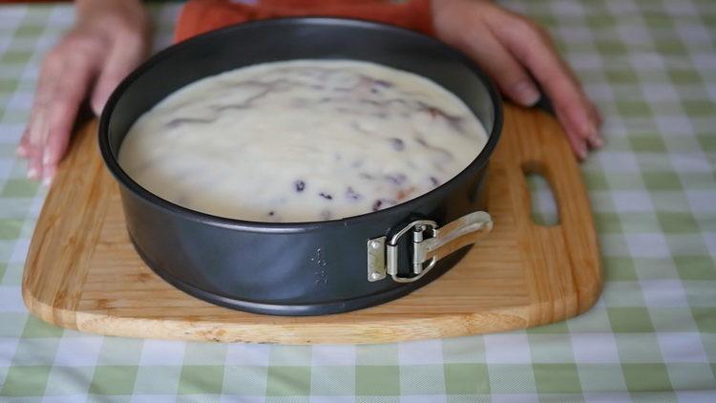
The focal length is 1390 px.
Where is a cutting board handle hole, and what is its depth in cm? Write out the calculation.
Pixel: (540, 196)
Edge pixels: (530, 162), (550, 225)
Span in pixels = √((550 - 530)² + (225 - 162)²) = 66 px
Real span ≈ 4.3 cm
Depth = focal length · real span / span in pixels = 1390 · 4.3 / 66 = 90.6 cm
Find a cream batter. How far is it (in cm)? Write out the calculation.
Pixel: (303, 140)
Edge pixels: (119, 152), (483, 129)
Span in pixels = √((483 - 119)² + (152 - 129)²) = 365 px
Real span ≈ 23.1 cm
Depth = focal length · real span / span in pixels = 1390 · 23.1 / 365 = 88.0 cm
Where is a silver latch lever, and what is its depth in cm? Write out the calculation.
Pixel: (425, 244)
Edge pixels: (368, 267), (492, 220)
Span in pixels = √((492 - 368)² + (267 - 220)²) = 133 px
Real span ≈ 7.6 cm
Depth = focal length · real span / span in pixels = 1390 · 7.6 / 133 = 79.4 cm
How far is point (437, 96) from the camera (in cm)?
93.2
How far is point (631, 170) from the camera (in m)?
0.935
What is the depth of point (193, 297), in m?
0.816
